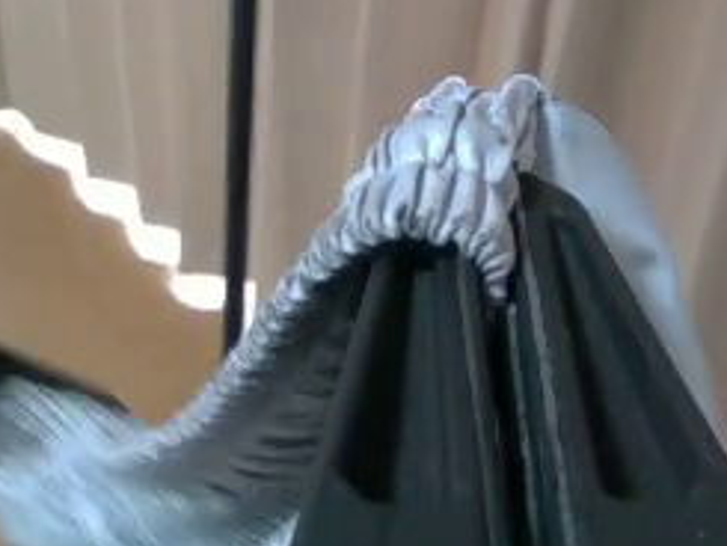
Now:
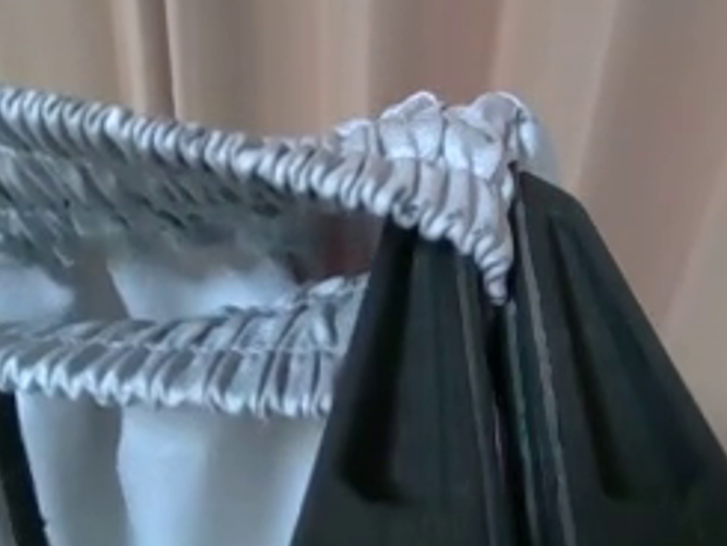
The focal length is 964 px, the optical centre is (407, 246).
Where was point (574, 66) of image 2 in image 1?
out of view
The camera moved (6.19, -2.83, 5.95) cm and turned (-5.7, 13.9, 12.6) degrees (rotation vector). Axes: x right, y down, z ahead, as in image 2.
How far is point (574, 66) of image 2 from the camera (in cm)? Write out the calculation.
Match in image 1: out of view, so can't triangulate
Depth ~ 72.2 cm
